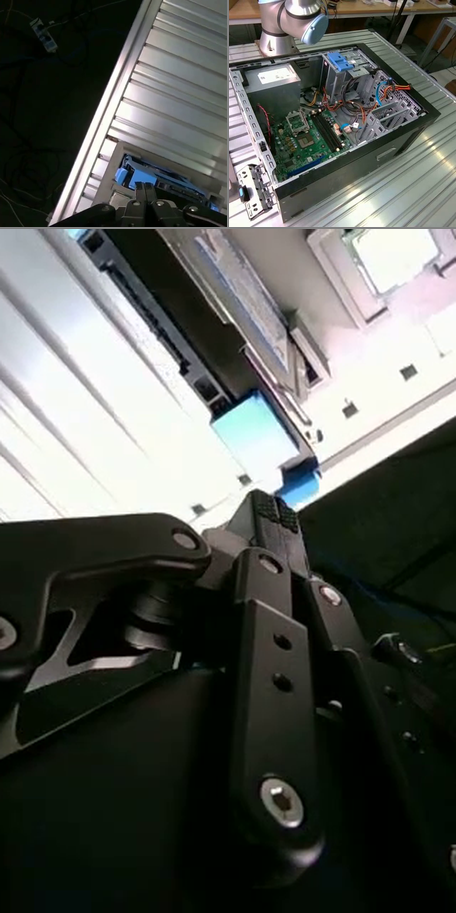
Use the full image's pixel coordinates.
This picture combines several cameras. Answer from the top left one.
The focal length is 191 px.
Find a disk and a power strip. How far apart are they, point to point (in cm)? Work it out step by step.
Disk: pixel (170, 181), depth ≈ 23.5 cm
Power strip: pixel (43, 36), depth ≈ 116.4 cm
Difference across the image ≈ 83.6 cm
Depth difference = 116.4 − 23.5 = 92.9 cm
Total distance = √(difference across the image² + depth difference²) = √(83.6² + 92.9²) = 125.0 cm
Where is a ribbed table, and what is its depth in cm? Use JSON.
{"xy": [209, 82], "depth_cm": 37.7}
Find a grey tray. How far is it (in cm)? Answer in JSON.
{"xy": [114, 166], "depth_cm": 35.5}
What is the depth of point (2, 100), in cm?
115.1
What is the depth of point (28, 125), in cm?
116.2
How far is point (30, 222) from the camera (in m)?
1.157
